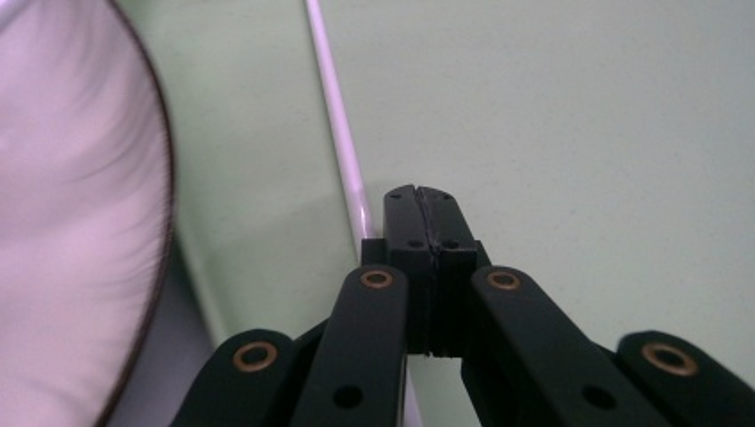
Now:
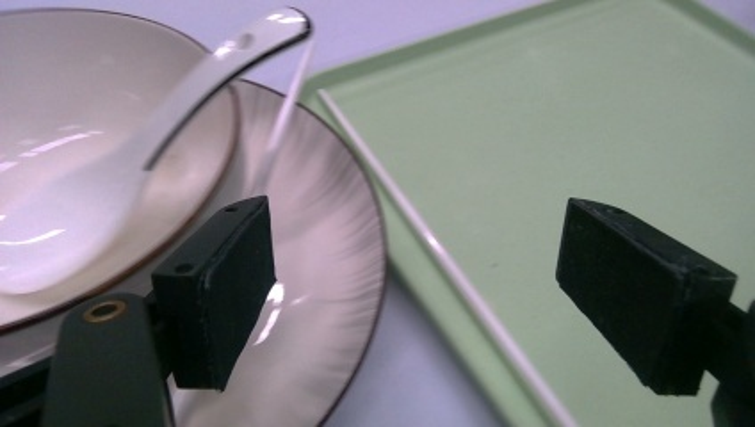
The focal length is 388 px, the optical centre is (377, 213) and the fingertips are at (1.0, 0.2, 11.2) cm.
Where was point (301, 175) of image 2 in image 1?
[87, 115]
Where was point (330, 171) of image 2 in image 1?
[127, 122]
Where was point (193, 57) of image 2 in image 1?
out of view
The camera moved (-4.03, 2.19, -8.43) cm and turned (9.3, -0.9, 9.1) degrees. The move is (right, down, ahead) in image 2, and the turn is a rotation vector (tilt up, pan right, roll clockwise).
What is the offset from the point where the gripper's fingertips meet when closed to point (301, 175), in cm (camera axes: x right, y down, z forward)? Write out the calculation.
In image 1: (87, 115)
Lens distortion: small
Corrected for the turn = (87, 115) rotated by (-9.3, 0.9, -9.1) degrees = (95, 225)
Disparity in x = 95 − 301 = -206 px
Pixels from centre = 95 − 377 = -282 px
Depth = (focal length × move right − pixels from centre × move ahead) ÷ disparity = (388 × (-4.03) − (-282) × (-8.43)) ÷ (-206) = (-1563.64 − 2377.26) ÷ (-206) = -3940.9 ÷ (-206) = 19.1 cm
Right of the camera = (x − centre x) × depth ÷ focal length = (301 − 377) × 19.1 ÷ 388 = -3.7 cm
Down from the camera = (y − centre y) × depth ÷ focal length = (175 − 213) × 19.1 ÷ 388 = -1.9 cm
Offset = (right, down, depth) − fingertips = (-3.7, -1.9, 19.1) − (1.0, 0.2, 11.2) = (-4.7, -2.1, 7.9) cm
Would closing now pinch that exact spot? no
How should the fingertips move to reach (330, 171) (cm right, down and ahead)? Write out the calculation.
In image 1: (127, 122)
Lens distortion: small
Corrected for the turn = (127, 122) rotated by (-9.3, 0.9, -9.1) degrees = (133, 226)
Disparity in x = 133 − 330 = -197 px
Pixels from centre = 133 − 377 = -244 px
Depth = (focal length × move right − pixels from centre × move ahead) ÷ disparity = (388 × (-4.03) − (-244) × (-8.43)) ÷ (-197) = (-1563.64 − 2056.92) ÷ (-197) = -3620.56 ÷ (-197) = 18.4 cm
Right of the camera = (x − centre x) × depth ÷ focal length = (330 − 377) × 18.4 ÷ 388 = -2.2 cm
Down from the camera = (y − centre y) × depth ÷ focal length = (171 − 213) × 18.4 ÷ 388 = -2.0 cm
Offset = (right, down, depth) − fingertips = (-2.2, -2.0, 18.4) − (1.0, 0.2, 11.2) = (-3.2, -2.2, 7.2) cm
Would closing now pinch that exact spot? no
